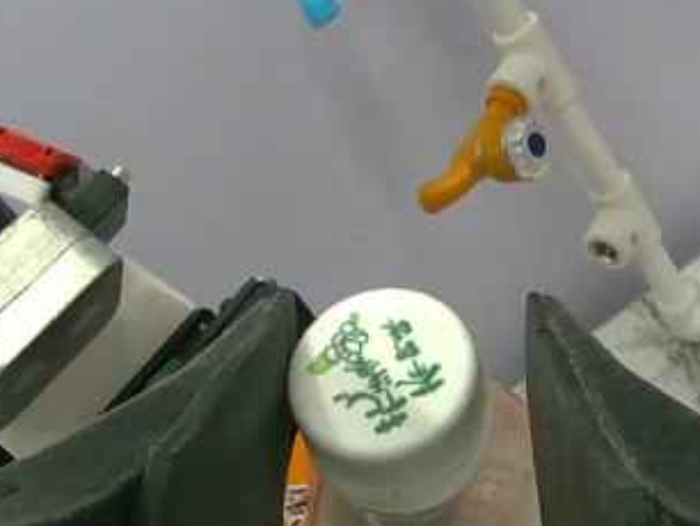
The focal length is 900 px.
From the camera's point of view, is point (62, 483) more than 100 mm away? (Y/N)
N

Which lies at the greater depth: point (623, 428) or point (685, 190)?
Point (685, 190)

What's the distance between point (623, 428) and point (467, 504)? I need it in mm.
76 mm

